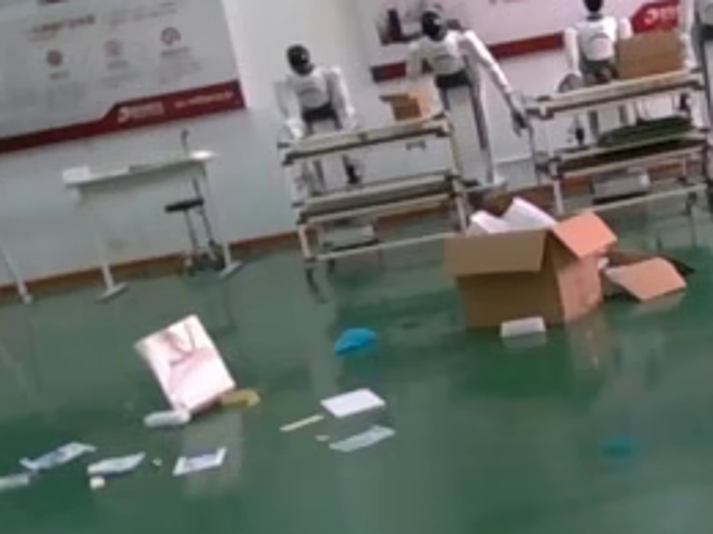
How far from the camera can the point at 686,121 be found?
668.1 cm

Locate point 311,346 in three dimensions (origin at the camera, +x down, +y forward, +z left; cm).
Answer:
(37.0, 506.2, 19.9)

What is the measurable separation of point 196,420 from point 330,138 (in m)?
2.698

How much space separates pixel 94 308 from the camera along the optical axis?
264.21 inches

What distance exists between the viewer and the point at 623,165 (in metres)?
6.621

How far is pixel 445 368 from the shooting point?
4.375 m

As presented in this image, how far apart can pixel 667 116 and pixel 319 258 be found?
2416 millimetres

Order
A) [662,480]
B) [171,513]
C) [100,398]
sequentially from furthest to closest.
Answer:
[100,398], [171,513], [662,480]

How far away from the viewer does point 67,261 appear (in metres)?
7.012

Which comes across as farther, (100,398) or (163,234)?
(163,234)

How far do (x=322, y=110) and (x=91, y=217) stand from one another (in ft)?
4.990

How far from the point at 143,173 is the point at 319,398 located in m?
3.064

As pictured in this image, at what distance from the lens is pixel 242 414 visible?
428.2 centimetres

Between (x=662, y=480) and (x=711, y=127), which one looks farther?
(x=711, y=127)

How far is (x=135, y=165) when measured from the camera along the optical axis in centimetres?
688.8

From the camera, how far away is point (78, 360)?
5.623 meters

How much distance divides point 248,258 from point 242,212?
0.522 meters

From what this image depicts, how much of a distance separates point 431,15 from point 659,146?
1579mm

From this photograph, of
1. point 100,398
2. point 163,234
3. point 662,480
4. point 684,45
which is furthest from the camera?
point 163,234

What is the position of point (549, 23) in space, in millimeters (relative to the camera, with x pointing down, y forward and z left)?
(-1476, 6622, -1176)

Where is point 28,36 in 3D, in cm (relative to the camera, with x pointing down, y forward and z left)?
(-128.8, 675.8, 182.5)

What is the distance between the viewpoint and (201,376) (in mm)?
4262

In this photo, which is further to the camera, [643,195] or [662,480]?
[643,195]
